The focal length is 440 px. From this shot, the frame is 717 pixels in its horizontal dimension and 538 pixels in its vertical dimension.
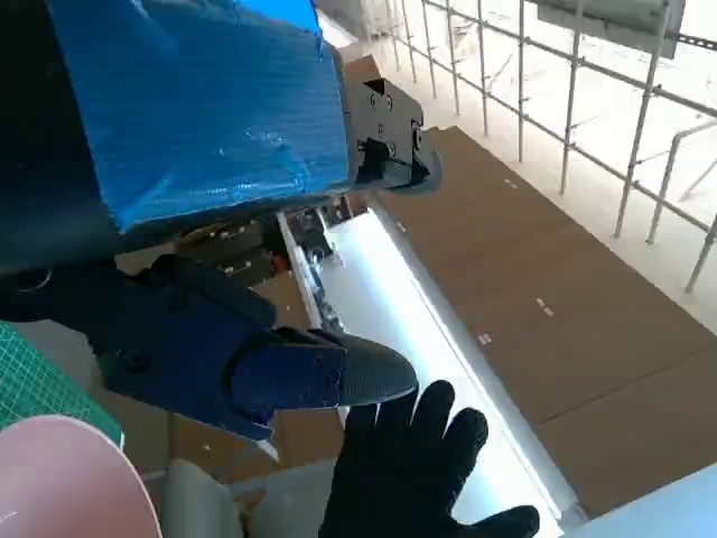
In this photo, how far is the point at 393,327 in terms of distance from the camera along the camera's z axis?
280.5cm

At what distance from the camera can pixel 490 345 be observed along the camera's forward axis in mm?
2130

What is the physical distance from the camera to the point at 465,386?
2390mm

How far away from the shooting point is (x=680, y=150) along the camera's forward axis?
2.582 metres

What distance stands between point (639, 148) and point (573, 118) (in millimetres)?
593

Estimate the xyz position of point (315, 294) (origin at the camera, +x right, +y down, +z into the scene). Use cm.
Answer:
(-27.4, 14.6, 289.0)

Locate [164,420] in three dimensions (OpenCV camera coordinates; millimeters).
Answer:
(-942, 727, 2131)

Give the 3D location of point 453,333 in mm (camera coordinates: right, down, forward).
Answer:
(507, 325, 2324)

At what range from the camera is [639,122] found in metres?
2.630

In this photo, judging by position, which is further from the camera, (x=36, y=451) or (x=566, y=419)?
(x=566, y=419)

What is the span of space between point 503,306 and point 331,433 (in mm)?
1072

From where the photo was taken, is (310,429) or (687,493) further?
(310,429)

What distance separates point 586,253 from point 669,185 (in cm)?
90.5

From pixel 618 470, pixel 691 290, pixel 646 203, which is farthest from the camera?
pixel 646 203

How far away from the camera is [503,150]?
12.448 ft

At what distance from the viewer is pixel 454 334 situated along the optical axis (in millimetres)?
2314

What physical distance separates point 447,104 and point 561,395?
348.9 centimetres

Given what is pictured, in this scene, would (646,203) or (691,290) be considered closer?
(691,290)

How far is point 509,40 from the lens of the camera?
11.714ft

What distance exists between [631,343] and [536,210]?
1.043 meters

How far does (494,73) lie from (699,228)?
2.124 meters

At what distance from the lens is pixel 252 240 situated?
324.4cm

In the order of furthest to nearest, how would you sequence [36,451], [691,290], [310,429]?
[691,290], [310,429], [36,451]
